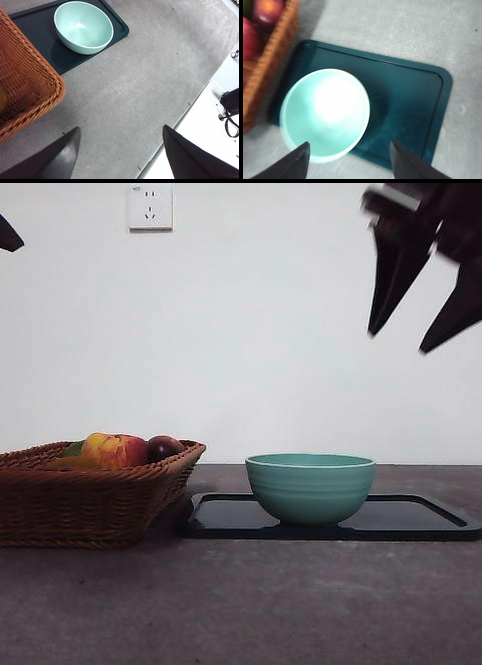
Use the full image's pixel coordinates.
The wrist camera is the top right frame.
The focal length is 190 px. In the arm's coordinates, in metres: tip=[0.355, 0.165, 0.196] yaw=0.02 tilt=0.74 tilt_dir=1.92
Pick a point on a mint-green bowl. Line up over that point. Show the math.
Mint-green bowl: pixel (325, 114)
Going straight down, the gripper lands at: (382, 157)
Offset right in the image ~ -0.086 m
Offset up in the image ~ 0.067 m
Image right, in the arm's axes = (cos(yaw), sin(yaw)) = (cos(0.02), sin(0.02)) = (1.000, 0.020)
Image up, in the arm's axes = (-sin(yaw), cos(yaw)) = (-0.020, 1.000)
Move = offset right * image right + offset up * image up = -0.086 * (1.000, 0.020) + 0.067 * (-0.020, 1.000) = (-0.087, 0.065) m
Target = tip + move = (0.355, 0.165) + (-0.087, 0.065) = (0.268, 0.230) m
Length of the move = sqrt((-0.087)**2 + 0.065**2) = 0.109 m
Lined up before the move (within 0.02 m)? 0.109 >= 0.02, so no
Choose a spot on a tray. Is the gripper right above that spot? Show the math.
Tray: pixel (410, 107)
Going straight down, the gripper lands at: (382, 157)
Offset right in the image ~ 0.044 m
Offset up in the image ~ 0.071 m
Image right, in the arm's axes = (cos(yaw), sin(yaw)) = (cos(0.02), sin(0.02)) = (1.000, 0.020)
Image up, in the arm's axes = (-sin(yaw), cos(yaw)) = (-0.020, 1.000)
Move = offset right * image right + offset up * image up = 0.044 * (1.000, 0.020) + 0.071 * (-0.020, 1.000) = (0.043, 0.072) m
Target = tip + move = (0.355, 0.165) + (0.043, 0.072) = (0.398, 0.237) m
Length of the move = sqrt(0.043**2 + 0.072**2) = 0.084 m
Lined up (within 0.02 m)? 0.084 >= 0.02, so no
